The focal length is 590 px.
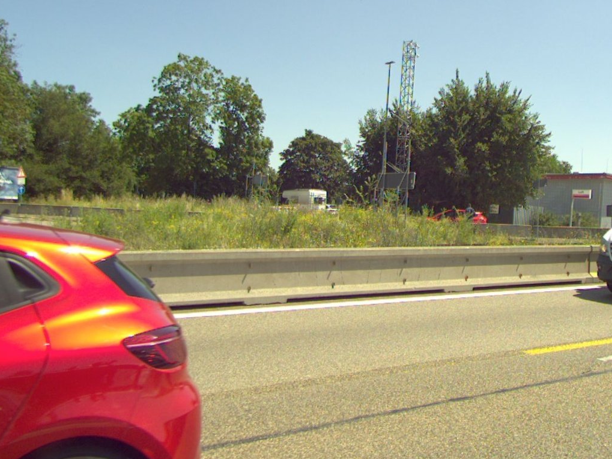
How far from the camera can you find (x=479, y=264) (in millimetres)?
11500

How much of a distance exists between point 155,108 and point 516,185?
106 feet

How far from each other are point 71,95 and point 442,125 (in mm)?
49663

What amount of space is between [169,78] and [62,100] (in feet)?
55.3

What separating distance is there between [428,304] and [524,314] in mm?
1382

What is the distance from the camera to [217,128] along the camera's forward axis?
60478 millimetres

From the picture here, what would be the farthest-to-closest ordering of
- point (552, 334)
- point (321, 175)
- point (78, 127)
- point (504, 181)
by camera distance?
point (321, 175)
point (78, 127)
point (504, 181)
point (552, 334)

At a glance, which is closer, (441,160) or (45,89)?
(441,160)

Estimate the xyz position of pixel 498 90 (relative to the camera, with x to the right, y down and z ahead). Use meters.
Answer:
(11.55, -7.97, 34.77)

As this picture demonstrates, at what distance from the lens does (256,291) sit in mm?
2687

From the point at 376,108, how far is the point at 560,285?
1159 inches

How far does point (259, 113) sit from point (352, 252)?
46.9 m

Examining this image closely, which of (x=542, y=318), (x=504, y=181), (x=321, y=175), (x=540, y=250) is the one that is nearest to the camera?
(x=542, y=318)

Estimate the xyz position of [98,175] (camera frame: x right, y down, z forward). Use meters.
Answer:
(-22.76, -5.79, 65.85)

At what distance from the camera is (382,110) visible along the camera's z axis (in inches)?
1473

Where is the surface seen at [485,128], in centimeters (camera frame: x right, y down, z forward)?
(1072, -580, 3474)

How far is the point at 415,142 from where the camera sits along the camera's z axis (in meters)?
34.8

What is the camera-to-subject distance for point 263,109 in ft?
183

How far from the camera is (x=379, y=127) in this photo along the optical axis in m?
39.0

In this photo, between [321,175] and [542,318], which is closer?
[542,318]

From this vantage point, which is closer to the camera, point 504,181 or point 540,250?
point 540,250

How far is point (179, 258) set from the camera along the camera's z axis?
2593 mm

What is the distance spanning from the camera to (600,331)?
7423 millimetres
